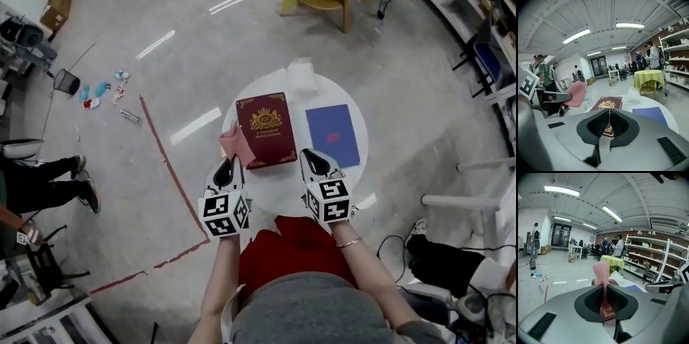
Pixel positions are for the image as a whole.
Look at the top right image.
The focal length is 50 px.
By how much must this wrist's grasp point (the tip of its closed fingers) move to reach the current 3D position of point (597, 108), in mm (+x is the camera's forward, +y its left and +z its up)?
(152, 40, -75)

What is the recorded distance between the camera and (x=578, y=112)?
1.250m

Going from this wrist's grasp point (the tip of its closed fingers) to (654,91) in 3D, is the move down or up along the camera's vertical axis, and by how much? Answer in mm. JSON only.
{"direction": "down", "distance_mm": 95}

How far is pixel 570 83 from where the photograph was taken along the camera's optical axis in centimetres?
403.1

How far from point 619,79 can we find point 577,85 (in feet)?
8.803

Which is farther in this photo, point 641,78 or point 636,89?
point 641,78

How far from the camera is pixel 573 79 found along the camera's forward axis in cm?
392.5

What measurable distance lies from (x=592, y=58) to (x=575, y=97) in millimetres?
5458

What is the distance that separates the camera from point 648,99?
241 mm

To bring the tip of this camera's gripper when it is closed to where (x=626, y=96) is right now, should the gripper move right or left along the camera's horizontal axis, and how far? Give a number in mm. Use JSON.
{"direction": "right", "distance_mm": 158}

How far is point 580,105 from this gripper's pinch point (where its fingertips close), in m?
0.127

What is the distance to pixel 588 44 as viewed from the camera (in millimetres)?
2839

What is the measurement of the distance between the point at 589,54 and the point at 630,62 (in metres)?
4.080

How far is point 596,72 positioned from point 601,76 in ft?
1.936

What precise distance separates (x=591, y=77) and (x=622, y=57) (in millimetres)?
3694

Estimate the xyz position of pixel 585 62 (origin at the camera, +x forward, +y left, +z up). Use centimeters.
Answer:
(428.8, 165.6, 208.0)

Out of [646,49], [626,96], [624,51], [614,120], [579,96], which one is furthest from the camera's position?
[624,51]

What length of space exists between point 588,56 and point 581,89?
5547mm

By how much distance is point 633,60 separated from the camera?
4.312 meters

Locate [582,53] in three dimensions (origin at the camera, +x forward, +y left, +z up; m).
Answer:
(3.805, 1.885, 2.729)

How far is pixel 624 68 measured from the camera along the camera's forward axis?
12.270 feet

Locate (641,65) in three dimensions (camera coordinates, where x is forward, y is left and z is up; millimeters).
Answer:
(1840, -1720, 931)

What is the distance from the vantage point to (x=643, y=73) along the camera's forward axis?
73.7 cm

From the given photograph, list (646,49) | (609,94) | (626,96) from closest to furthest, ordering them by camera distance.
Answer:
(626,96) < (609,94) < (646,49)

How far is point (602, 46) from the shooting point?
3.579 meters

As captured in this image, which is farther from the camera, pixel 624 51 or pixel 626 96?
pixel 624 51

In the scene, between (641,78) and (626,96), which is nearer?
(626,96)
